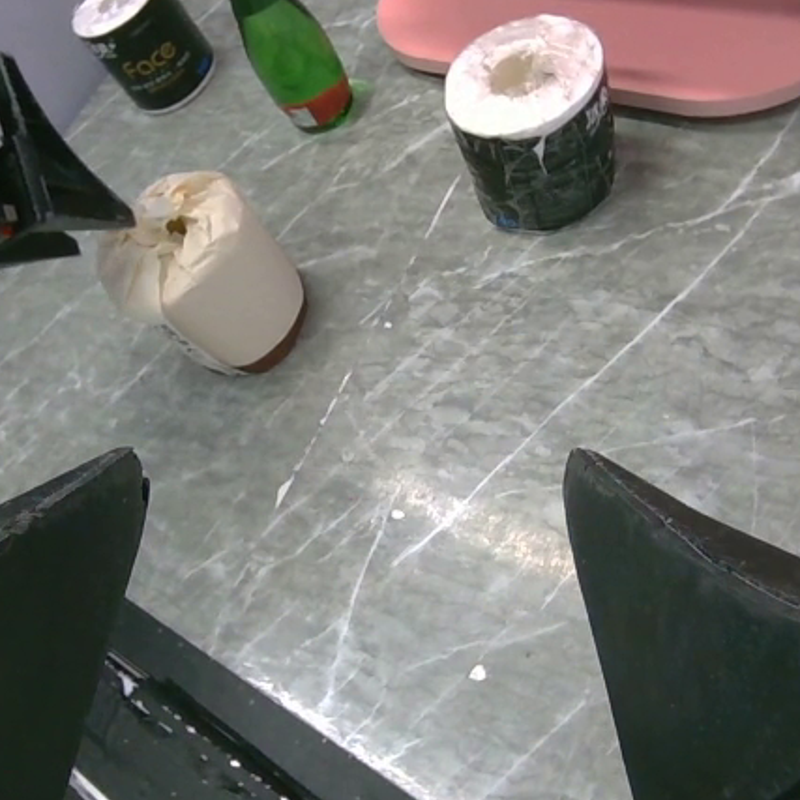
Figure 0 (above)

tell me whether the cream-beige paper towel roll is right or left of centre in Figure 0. Left
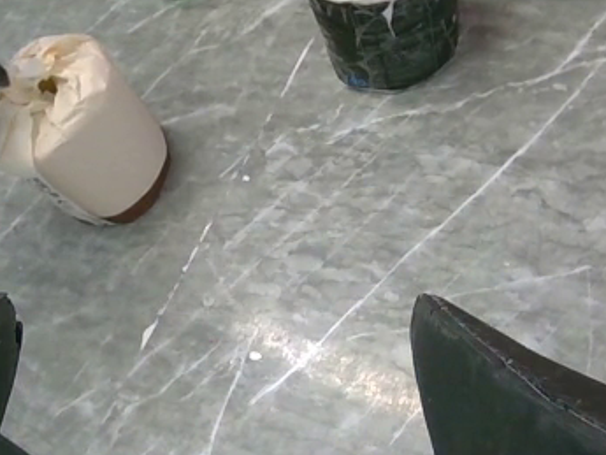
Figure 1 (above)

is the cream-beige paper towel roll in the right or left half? Left
